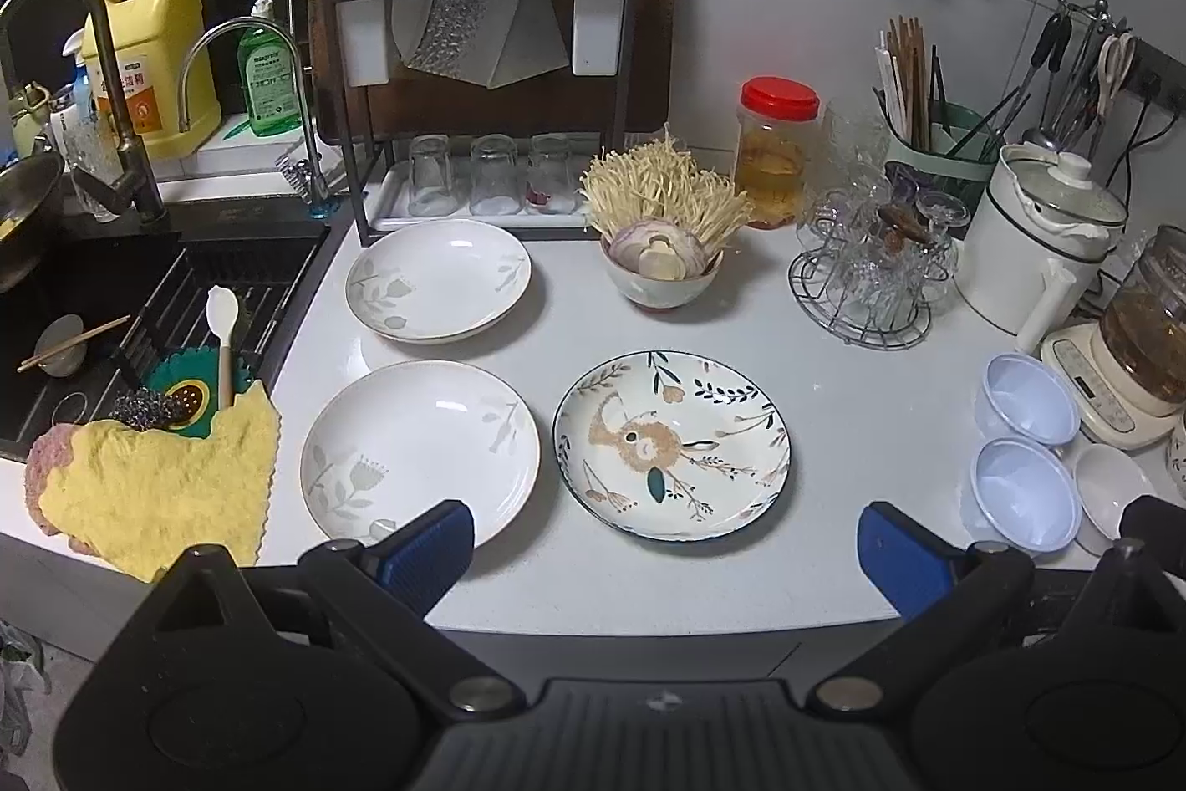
Please say whether the jar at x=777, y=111 is narrow enough for gripper fingers that open to 0.13 m. (Y/N)
Y
Left or right: which way does the yellow cloth at x=141, y=496 travel to reach the plain white bowl at x=1024, y=398 in this shot?
right
For the plain white bowl at x=1024, y=398, the stationary target, which direction must the jar be moved horizontally in the image?
right
To end up at the yellow cloth at x=141, y=496, does the jar have to move farther from the camera or closer to it?
closer
